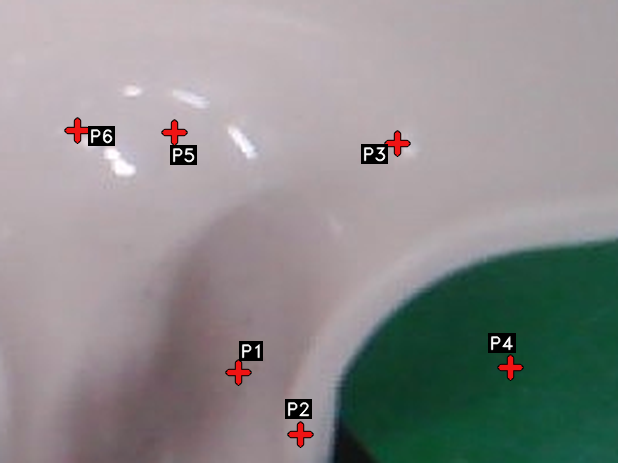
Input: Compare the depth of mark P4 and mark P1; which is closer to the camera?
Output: mark P1
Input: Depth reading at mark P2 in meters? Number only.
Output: 0.106
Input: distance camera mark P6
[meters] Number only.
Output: 0.111
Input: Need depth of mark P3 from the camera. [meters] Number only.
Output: 0.114
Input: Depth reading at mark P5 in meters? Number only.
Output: 0.111
